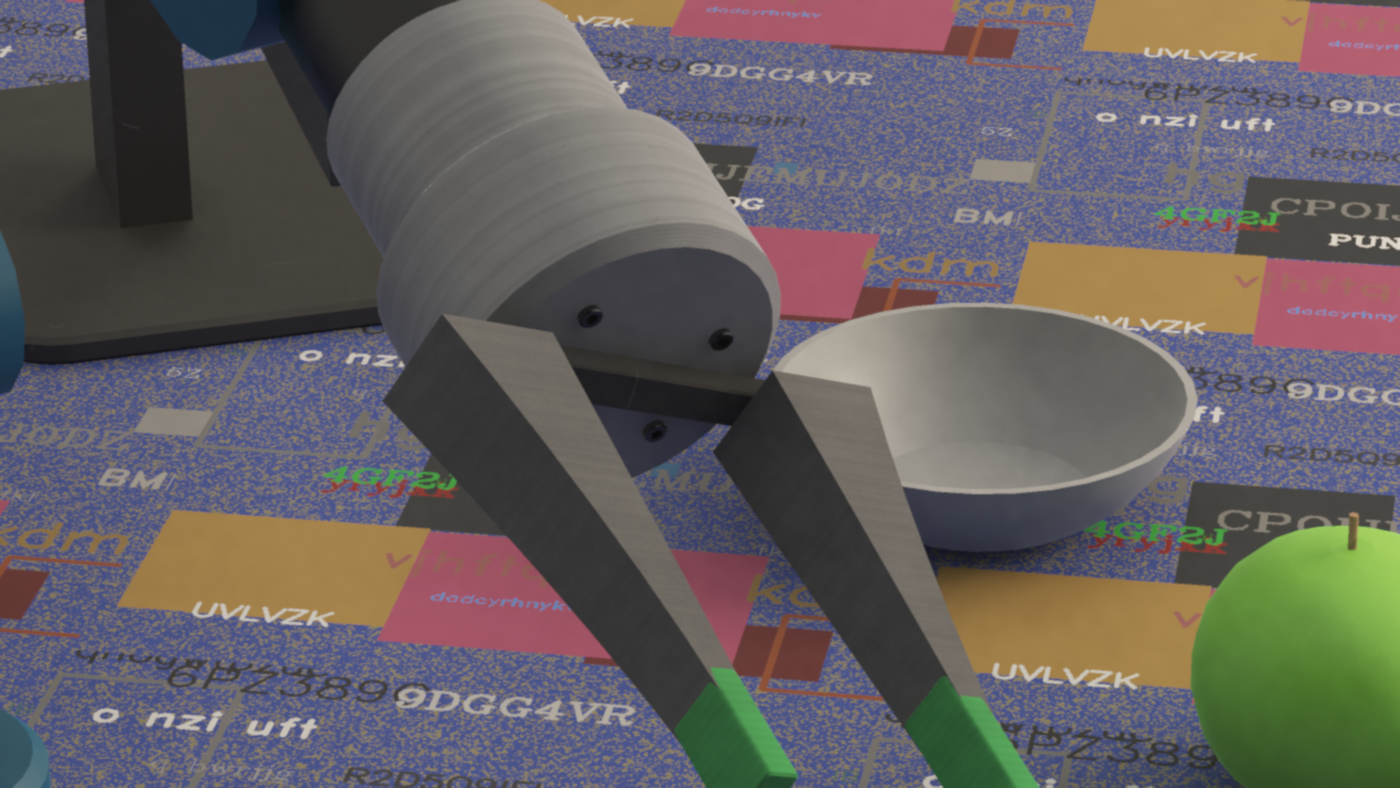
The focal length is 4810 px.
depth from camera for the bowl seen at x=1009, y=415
1.51 m
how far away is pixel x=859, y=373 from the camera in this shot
1.50 m
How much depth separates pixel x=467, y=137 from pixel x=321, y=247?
0.69 m
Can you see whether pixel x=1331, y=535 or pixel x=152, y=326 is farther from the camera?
pixel x=152, y=326
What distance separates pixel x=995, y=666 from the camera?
1.39 m
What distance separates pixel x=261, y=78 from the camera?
1.76 m
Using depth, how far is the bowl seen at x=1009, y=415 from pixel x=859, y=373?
0.05 m
